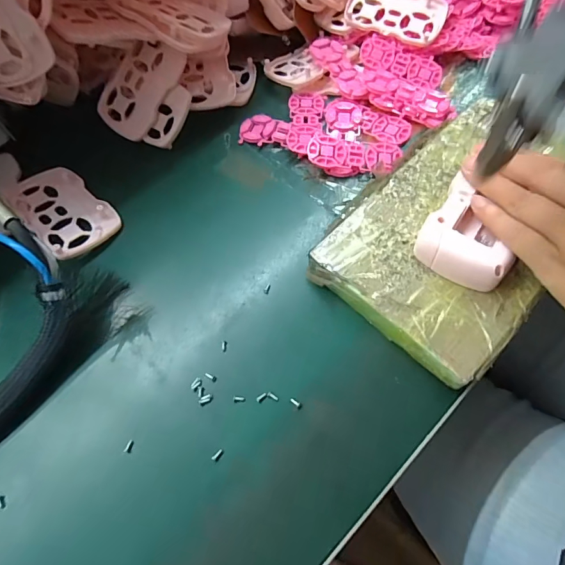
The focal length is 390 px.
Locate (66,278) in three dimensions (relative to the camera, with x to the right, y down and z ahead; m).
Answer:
(-0.149, -0.003, 0.273)

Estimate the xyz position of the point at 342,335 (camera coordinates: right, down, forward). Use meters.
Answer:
(0.038, 0.034, 0.248)

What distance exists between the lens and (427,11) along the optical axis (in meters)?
0.34

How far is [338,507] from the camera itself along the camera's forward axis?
0.670 feet

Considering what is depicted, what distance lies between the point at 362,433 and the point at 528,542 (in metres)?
0.16

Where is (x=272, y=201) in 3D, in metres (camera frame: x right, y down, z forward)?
(-0.007, -0.063, 0.301)

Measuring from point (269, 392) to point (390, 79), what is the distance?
0.916ft

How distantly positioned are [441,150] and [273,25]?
20.7 centimetres

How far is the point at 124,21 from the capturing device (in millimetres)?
299

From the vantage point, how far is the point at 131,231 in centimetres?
29.7

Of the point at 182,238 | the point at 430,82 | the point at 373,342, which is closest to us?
the point at 373,342

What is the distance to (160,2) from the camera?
12.04 inches

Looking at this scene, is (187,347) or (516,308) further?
(187,347)

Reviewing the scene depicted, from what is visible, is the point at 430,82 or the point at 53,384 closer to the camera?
the point at 53,384

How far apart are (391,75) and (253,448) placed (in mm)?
318

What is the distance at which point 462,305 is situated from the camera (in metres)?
0.23

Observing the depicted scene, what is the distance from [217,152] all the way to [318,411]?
224mm

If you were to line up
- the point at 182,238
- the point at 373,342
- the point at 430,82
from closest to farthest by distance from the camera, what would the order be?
the point at 373,342
the point at 182,238
the point at 430,82

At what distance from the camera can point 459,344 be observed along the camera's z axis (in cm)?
21.7

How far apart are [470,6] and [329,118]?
0.635 ft

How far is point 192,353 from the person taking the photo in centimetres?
25.0

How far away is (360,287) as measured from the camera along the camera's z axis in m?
0.24

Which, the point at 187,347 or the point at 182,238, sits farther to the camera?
the point at 182,238
